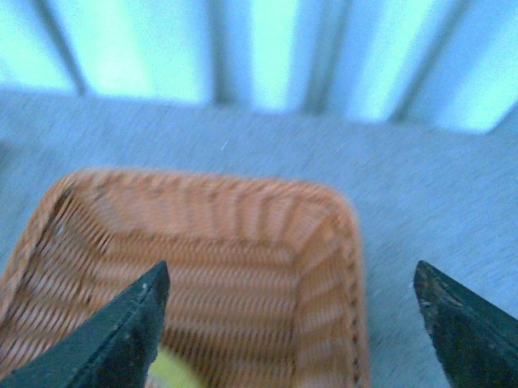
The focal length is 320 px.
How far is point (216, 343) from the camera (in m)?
0.25
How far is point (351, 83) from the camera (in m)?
0.38
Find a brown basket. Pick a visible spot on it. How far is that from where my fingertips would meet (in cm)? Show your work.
Where the fingertips would meet: at (284, 270), depth ≈ 10.0 cm
Brown basket: at (265, 311), depth ≈ 26.0 cm
Forward = object depth − fingertip depth = 26.0 − 10.0 = 16.0 cm
Right of the fingertips ≈ -0.3 cm
Down from the fingertips ≈ 6.9 cm
Total distance = √(forward² + right² + down²) = √(16.0² + (-0.3)² + 6.9²) = 17.4 cm
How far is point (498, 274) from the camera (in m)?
0.30
